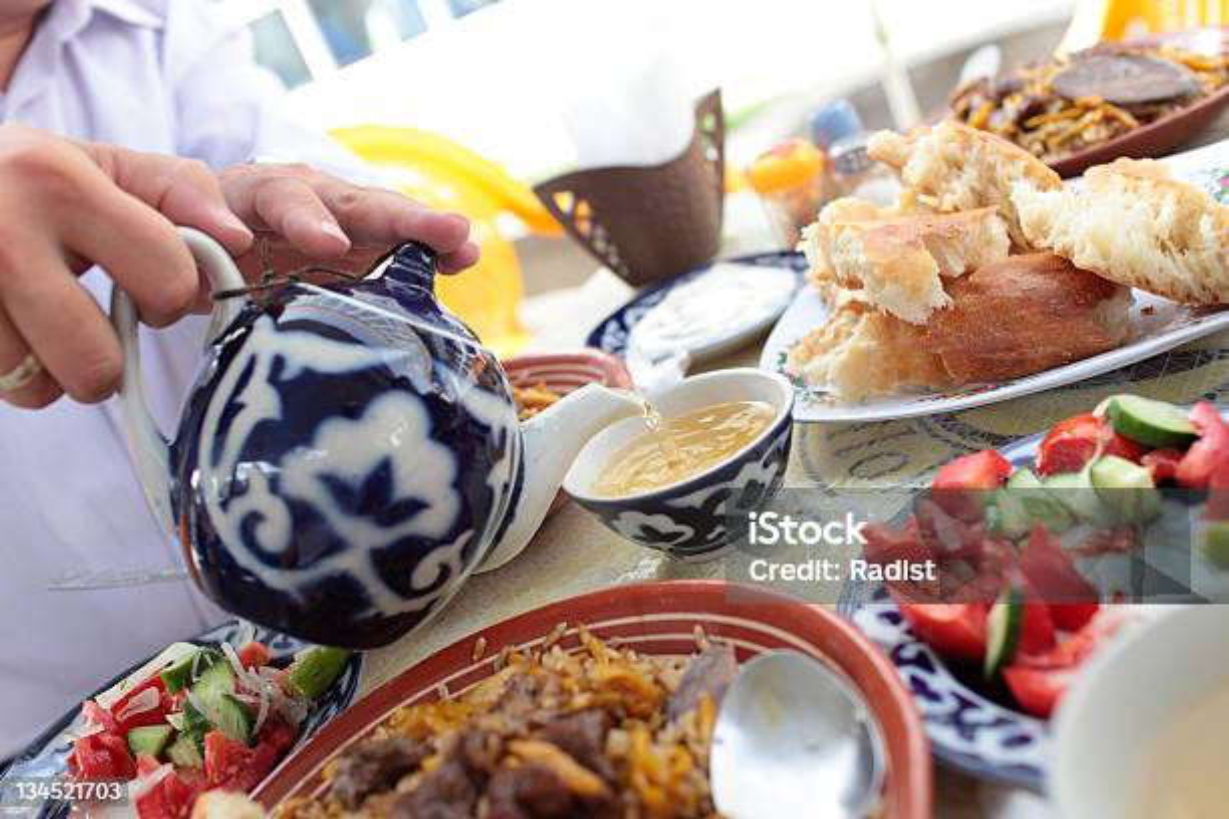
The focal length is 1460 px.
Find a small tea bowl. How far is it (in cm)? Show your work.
Location: (701, 492)
Edge pixels: (605, 524), (792, 408)
Size in the image = sqrt((792 - 605)^2 + (524 - 408)^2) = 220 px
Physical size: about 9.8 cm
Depth = focal length * physical size / size in the image = 1460 * 9.8 / 220 = 65.0 cm
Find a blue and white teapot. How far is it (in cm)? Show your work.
Location: (348, 450)
Edge pixels: (131, 434), (637, 410)
Size in the image = sqrt((637 - 131)^2 + (434 - 410)^2) = 507 px
Physical size: about 19.3 cm
Depth = focal length * physical size / size in the image = 1460 * 19.3 / 507 = 55.6 cm
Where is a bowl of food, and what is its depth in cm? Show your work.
Location: (1105, 99)
Edge pixels: (952, 117), (1227, 79)
Size in the image = sqrt((1227 - 952)^2 + (117 - 79)^2) = 278 px
Physical size: about 17.4 cm
Depth = focal length * physical size / size in the image = 1460 * 17.4 / 278 = 91.4 cm
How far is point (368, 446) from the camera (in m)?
0.544
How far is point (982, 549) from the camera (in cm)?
56.2
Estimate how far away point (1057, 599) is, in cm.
52.6
